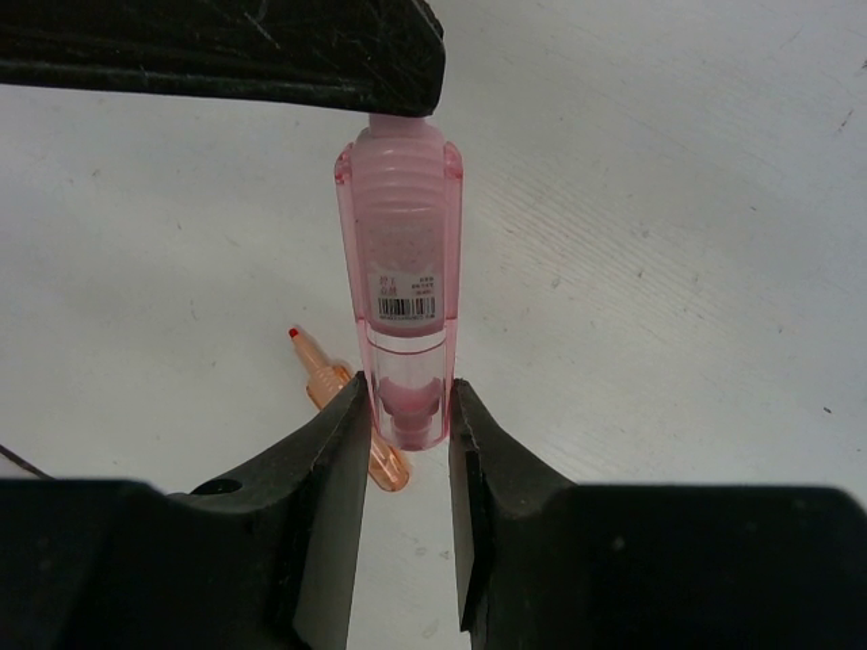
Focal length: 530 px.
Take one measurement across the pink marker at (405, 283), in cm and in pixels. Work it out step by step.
True size ≈ 2.6 cm
Endpoints: (350, 281), (458, 285)
Apparent size = √((458 - 350)² + (285 - 281)²) = 108 px
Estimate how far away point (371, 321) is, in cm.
12.6
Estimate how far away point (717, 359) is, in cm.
29.8
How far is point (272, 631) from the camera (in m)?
0.067
